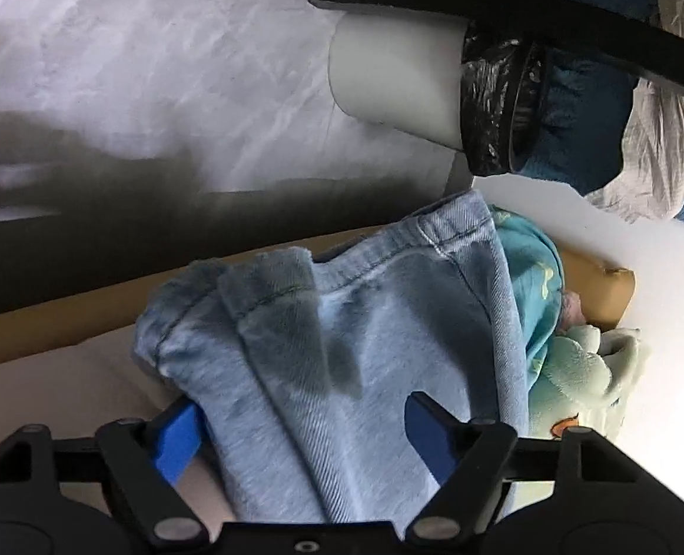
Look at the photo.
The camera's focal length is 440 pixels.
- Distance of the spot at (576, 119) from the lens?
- 56.2 centimeters
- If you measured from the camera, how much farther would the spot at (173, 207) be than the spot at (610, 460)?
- 39.3 centimeters
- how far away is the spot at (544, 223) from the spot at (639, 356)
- 40.2 centimeters
